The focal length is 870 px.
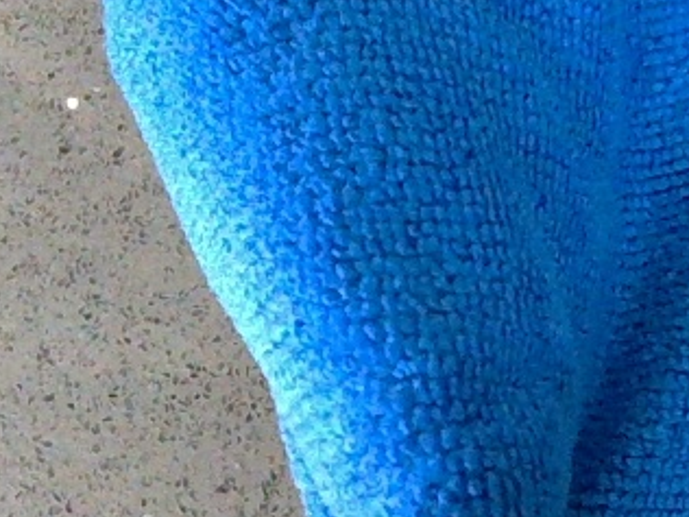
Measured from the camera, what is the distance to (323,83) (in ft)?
0.292

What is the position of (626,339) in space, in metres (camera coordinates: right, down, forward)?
(0.037, 0.011, 0.114)

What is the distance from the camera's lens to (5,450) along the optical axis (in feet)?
0.931

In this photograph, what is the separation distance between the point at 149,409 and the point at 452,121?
0.207 meters

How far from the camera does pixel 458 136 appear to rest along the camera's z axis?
91mm

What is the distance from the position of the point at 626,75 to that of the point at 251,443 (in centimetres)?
17.4

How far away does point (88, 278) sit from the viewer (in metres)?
0.294

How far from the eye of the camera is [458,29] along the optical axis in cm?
10.0

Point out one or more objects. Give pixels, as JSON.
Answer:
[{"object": "towel", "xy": [544, 273]}]

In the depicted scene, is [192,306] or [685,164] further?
[192,306]

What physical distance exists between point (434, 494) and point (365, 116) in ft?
0.124

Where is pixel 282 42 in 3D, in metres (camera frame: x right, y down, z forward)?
(-0.006, -0.022, 0.092)

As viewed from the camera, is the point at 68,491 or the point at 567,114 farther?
the point at 68,491

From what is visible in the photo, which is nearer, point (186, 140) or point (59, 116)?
point (186, 140)

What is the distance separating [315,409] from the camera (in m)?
0.075

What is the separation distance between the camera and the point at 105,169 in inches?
11.96

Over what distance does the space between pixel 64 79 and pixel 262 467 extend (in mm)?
157

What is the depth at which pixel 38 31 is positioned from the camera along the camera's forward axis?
32.7 cm
